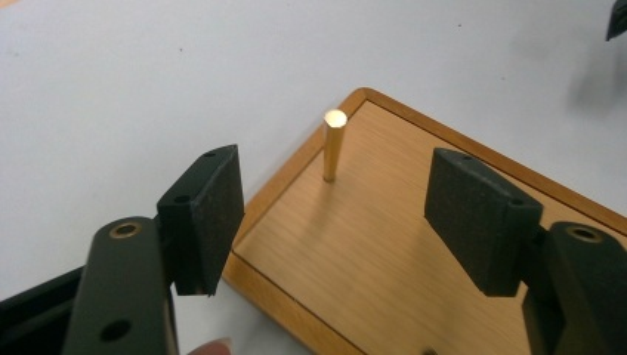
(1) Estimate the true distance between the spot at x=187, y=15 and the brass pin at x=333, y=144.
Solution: about 18.2 cm
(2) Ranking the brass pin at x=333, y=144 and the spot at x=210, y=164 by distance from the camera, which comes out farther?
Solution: the brass pin at x=333, y=144
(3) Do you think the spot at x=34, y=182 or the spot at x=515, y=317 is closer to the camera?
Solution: the spot at x=515, y=317
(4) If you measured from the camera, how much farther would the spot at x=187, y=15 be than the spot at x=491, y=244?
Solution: about 16.7 cm
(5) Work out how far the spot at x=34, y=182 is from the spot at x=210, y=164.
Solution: about 12.8 cm
